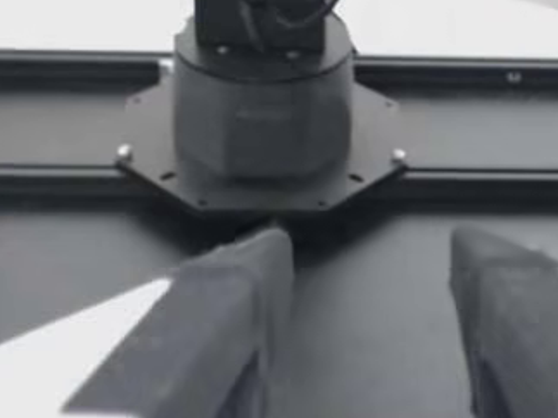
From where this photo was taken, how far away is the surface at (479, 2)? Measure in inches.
around 40.2 in
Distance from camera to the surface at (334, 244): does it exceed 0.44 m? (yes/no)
yes
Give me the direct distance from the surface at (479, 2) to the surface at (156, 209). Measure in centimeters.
around 42.9 cm
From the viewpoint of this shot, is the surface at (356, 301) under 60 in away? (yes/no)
yes
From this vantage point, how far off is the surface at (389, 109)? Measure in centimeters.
around 81.7 cm
